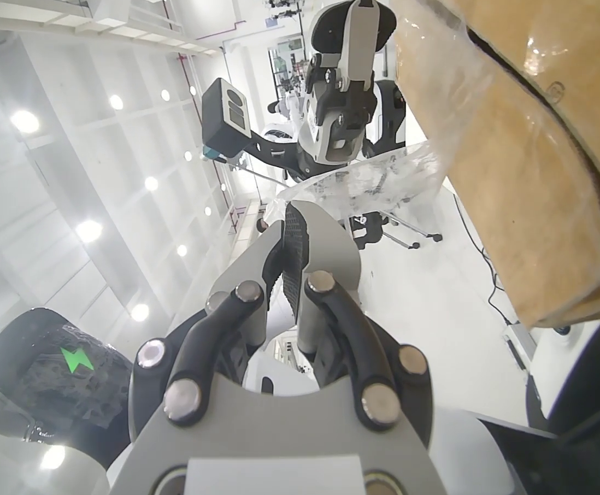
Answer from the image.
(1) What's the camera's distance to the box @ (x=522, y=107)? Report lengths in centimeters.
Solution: approximately 12.2 cm
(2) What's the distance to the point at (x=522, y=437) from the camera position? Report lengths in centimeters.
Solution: approximately 62.1 cm
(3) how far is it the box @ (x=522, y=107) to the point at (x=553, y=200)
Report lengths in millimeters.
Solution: approximately 48 mm
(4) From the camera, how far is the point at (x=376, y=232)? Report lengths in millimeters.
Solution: approximately 2093 mm
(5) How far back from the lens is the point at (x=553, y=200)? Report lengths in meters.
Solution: approximately 0.120 m
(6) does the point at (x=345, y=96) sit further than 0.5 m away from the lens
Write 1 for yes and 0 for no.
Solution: 0
